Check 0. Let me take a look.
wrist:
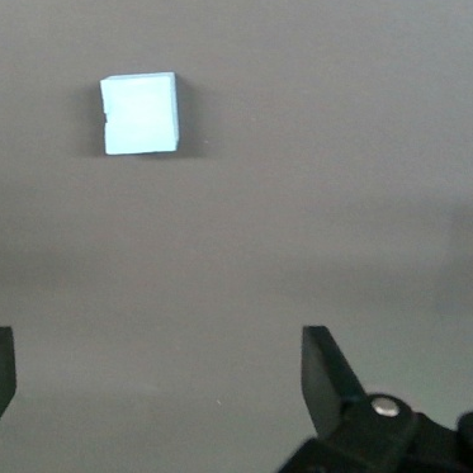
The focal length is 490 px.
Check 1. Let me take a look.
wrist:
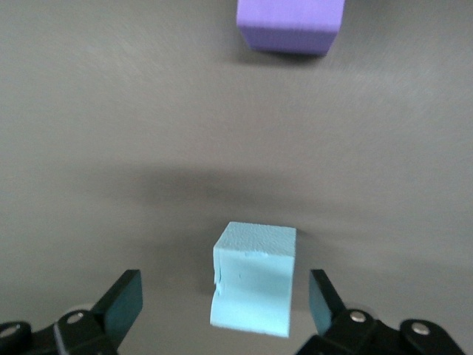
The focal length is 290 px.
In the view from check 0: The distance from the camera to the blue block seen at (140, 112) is 40.1 cm.
